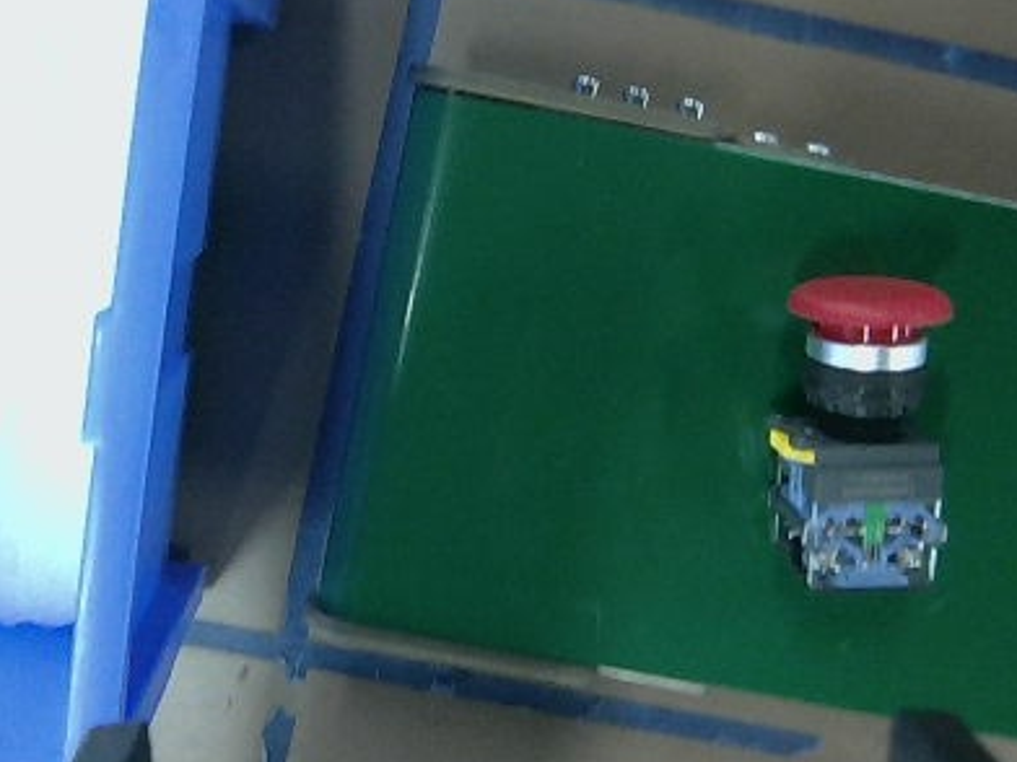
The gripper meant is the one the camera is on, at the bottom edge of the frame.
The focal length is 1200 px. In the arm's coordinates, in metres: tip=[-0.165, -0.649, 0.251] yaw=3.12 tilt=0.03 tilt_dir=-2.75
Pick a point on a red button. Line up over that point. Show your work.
Red button: at (852, 309)
Where the gripper would land: (449, 468)
Offset right in the image ≈ 0.103 m
Offset up in the image ≈ 0.042 m
Image right, in the arm's axes = (cos(yaw), sin(yaw)) = (cos(3.12), sin(3.12)) = (-1.000, 0.022)
Image up, in the arm's axes = (-sin(yaw), cos(yaw)) = (-0.022, -1.000)
Move = offset right · image right + offset up · image up = 0.103 · (-1.000, 0.022) + 0.042 · (-0.022, -1.000) = (-0.104, -0.040) m
New position = tip + move = (-0.165, -0.649) + (-0.104, -0.040) = (-0.269, -0.689) m
Distance to move = √((-0.104)² + (-0.040)²) = 0.111 m
Lined up already (within 0.02 m)? 0.111 ≥ 0.02, so no
